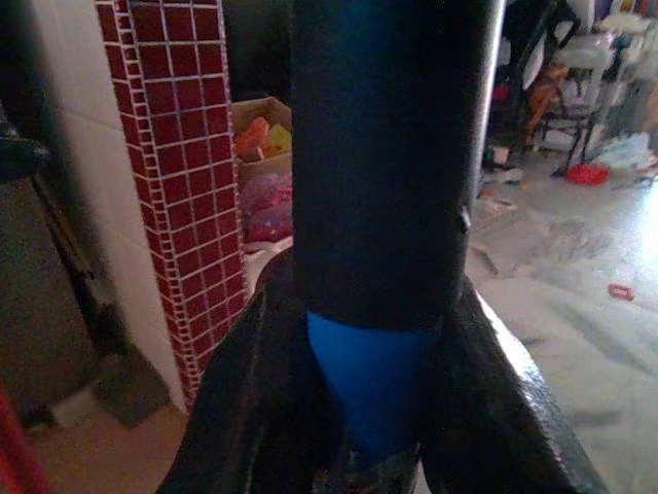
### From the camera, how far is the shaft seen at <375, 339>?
Maybe 0.059 m.

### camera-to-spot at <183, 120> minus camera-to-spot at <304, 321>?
Something like 0.628 m.

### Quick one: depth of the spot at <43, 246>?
Somewhere near 0.899 m.

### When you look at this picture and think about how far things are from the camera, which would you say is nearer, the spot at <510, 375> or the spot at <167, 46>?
It looks like the spot at <510, 375> is nearer.

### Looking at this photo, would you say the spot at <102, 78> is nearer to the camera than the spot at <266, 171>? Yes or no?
Yes.

